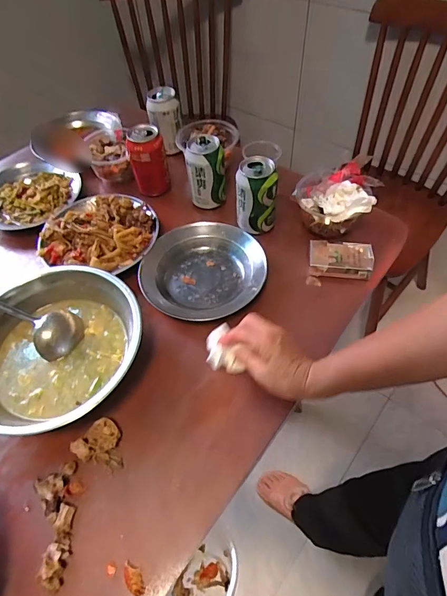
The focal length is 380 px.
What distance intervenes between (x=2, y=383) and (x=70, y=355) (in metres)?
0.087

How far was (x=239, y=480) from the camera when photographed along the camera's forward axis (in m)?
0.418

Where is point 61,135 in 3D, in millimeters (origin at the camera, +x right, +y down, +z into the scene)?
(-332, -332, 770)

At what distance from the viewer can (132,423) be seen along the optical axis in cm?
46.3

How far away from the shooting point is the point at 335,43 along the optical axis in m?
1.210

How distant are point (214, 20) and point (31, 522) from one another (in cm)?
150.7

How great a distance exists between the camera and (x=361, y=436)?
115.2 cm

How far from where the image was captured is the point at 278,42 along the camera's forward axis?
1292 mm

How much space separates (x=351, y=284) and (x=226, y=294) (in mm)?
192

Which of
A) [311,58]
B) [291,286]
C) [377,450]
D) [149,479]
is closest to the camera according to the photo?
[149,479]

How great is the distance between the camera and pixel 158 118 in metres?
0.735

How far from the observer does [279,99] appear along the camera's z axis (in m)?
1.470

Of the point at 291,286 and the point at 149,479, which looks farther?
the point at 291,286

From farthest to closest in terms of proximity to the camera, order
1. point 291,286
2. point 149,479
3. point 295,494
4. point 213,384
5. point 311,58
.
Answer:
point 311,58
point 295,494
point 291,286
point 213,384
point 149,479

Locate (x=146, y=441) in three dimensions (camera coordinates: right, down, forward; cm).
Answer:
(-9.2, 17.2, 45.1)

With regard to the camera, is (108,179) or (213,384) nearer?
(213,384)

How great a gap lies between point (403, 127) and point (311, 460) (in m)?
1.081

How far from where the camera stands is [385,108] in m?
1.183

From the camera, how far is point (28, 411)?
1.495 ft

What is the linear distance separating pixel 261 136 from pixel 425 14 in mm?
743

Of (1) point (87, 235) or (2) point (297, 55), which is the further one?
(2) point (297, 55)

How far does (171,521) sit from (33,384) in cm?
23.9

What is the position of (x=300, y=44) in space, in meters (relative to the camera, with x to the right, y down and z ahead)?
(0.256, -0.846, 1.257)
